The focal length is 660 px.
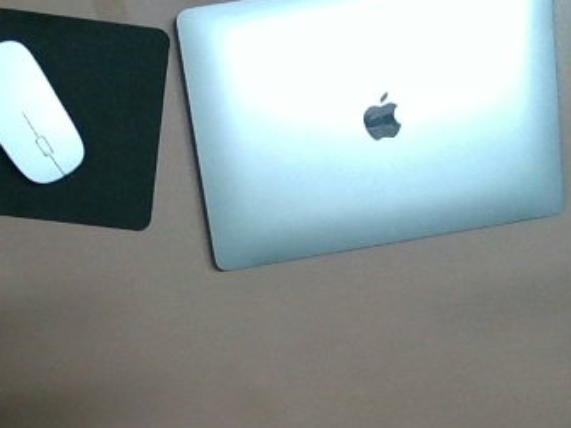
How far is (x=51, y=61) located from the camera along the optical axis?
1.677ft

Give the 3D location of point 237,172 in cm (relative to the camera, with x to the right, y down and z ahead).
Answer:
(-4.1, -3.3, 54.2)

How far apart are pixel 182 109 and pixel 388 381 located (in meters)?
0.296

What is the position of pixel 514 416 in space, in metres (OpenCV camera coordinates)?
(0.207, 0.186, 0.613)

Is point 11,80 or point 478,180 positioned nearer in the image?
point 11,80

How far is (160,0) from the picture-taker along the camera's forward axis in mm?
524

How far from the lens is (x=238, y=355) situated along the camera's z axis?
0.562 meters

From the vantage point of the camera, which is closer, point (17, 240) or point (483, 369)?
point (17, 240)

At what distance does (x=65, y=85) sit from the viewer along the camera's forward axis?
51.5cm

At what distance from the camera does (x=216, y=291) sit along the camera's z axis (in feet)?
1.816

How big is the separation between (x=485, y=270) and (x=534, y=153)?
0.347 ft

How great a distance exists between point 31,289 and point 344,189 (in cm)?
27.3

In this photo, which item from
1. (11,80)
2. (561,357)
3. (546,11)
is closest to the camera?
(11,80)

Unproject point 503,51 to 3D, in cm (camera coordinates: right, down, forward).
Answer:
(17.5, -13.0, 57.3)

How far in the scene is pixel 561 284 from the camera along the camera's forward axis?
23.96 inches

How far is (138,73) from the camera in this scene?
1.723 ft

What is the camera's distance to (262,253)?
0.553m

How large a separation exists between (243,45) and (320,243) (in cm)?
17.2

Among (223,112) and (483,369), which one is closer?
(223,112)

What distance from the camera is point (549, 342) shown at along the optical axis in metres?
0.612

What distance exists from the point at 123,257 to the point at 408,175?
0.247 meters

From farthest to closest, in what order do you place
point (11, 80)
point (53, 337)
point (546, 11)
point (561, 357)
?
point (561, 357) > point (546, 11) > point (53, 337) > point (11, 80)

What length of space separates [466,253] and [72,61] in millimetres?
366
